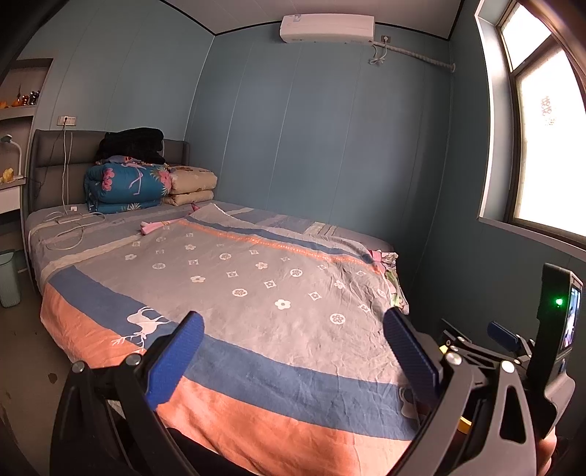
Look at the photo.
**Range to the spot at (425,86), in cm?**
132.4 centimeters

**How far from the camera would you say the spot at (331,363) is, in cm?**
42.3 centimeters

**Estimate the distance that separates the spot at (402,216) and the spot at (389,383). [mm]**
1605 millimeters

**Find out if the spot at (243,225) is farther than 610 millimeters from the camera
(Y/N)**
Y

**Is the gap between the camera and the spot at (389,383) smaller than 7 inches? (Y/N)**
N

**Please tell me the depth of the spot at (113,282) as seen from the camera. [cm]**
50.8 centimeters

